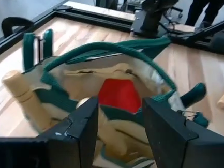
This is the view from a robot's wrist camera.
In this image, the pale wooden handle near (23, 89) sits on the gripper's left.
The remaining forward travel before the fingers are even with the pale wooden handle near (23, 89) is 4.2 centimeters.
